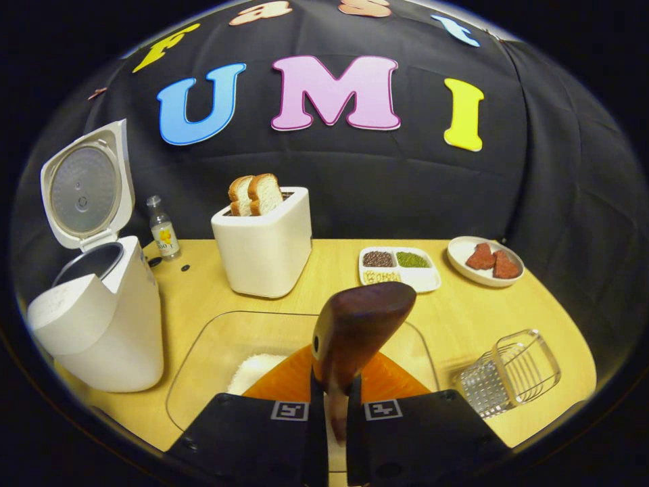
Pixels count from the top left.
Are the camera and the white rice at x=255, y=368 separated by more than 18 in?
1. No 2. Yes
1

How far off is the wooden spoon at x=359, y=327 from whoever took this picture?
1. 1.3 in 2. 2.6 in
2

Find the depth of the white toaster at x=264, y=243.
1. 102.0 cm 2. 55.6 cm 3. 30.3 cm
3

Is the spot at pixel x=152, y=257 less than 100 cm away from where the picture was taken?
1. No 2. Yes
2

